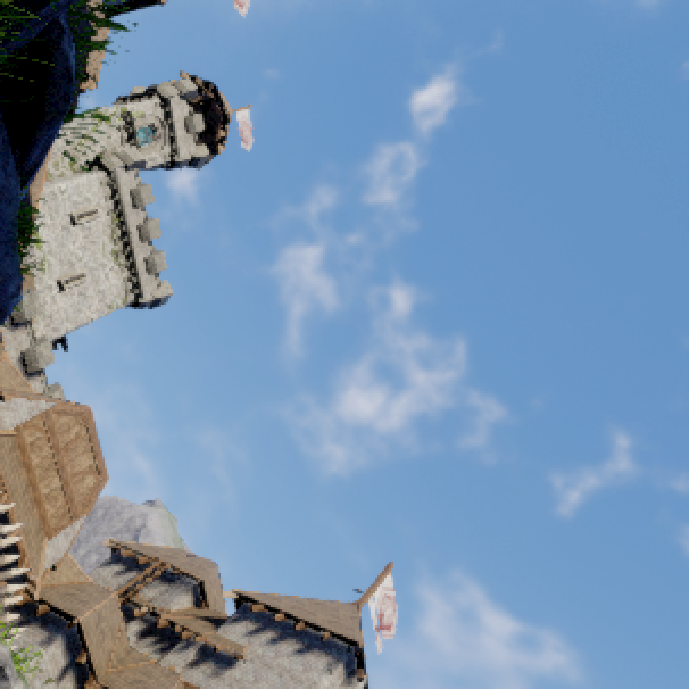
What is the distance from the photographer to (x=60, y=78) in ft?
18.7

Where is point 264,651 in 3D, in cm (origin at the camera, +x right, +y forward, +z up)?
(-367, 3161, -1353)

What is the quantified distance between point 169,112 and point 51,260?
17.9m

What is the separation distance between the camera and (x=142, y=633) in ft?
107

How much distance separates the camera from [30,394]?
24787mm

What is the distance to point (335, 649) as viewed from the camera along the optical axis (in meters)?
31.7

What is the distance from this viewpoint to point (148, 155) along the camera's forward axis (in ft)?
182

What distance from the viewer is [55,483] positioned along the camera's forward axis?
2384 centimetres

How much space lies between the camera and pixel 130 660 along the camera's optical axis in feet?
93.9

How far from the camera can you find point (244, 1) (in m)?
41.2

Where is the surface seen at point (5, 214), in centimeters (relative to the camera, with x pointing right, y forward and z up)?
(-279, 558, 107)

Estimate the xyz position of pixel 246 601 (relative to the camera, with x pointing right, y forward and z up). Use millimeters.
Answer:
(-4854, 34304, -12336)

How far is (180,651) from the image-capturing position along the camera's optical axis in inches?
1238
